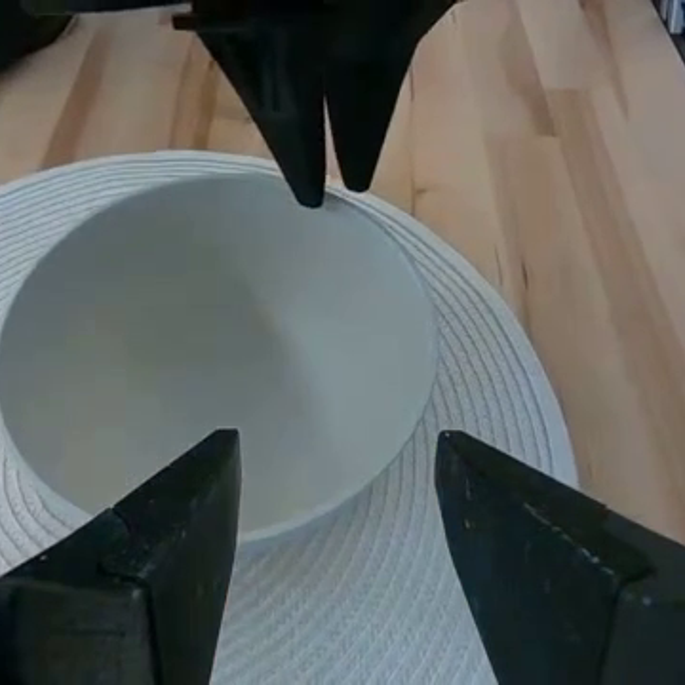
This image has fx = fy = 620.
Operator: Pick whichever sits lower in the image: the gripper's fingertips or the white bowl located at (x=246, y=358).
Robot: The gripper's fingertips
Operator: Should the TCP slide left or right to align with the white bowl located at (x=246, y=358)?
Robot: Left
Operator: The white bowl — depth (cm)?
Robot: 27.2 centimetres
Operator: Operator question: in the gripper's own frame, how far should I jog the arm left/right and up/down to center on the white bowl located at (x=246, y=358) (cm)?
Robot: Left 2.7 centimetres, down 4.2 centimetres
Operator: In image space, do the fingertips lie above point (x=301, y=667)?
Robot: Yes
